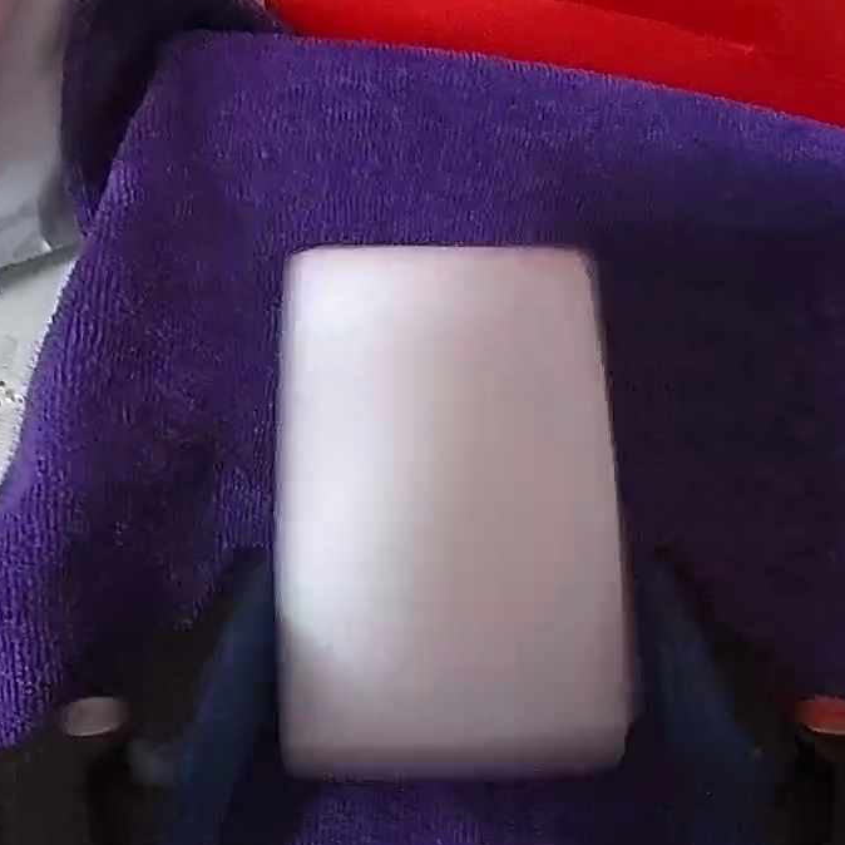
<question>So in this shot, is the white sponge block located at (449, 571) right or left of the purple towel located at (839, 321)? Format: JSON</question>
<answer>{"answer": "left"}</answer>
<question>In the robot's view, is the white sponge block located at (449, 571) narrower than 0.8 inches? Format: JSON</question>
<answer>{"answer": false}</answer>
<question>Is the purple towel located at (839, 321) positioned nearer to the camera than the white sponge block located at (449, 571), or farther away from it? Answer with closer or farther. Format: JSON</question>
<answer>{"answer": "farther"}</answer>
<question>The white sponge block located at (449, 571) remains still. In the picture, must the purple towel located at (839, 321) travel down or up to get to it? Format: JSON</question>
<answer>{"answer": "down"}</answer>
